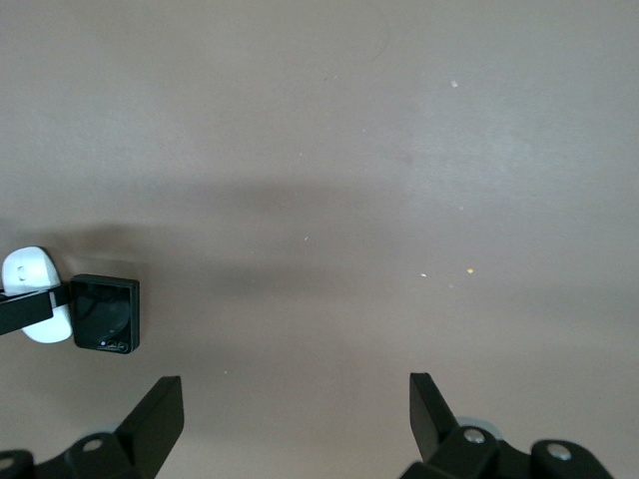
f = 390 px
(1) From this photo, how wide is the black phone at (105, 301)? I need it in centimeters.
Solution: About 7.6 cm.
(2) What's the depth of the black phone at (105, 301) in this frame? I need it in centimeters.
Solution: The black phone at (105, 301) sits about 41.8 cm away.
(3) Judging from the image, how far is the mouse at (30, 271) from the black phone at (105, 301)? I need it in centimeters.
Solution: Around 9.1 cm.
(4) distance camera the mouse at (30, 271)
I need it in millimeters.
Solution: Close to 422 mm.
